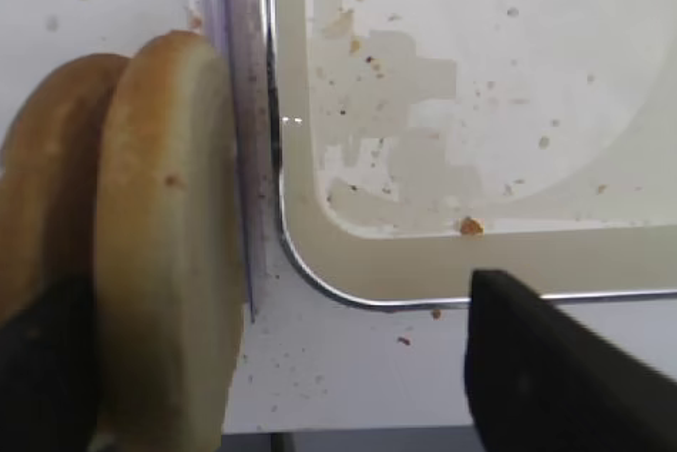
Q1. What's the approach distance from the fingertips to the tray at (502, 52)?
A1. 8.9 centimetres

Q2. In this picture, the tray at (502, 52) is left of the gripper or right?
A2. right

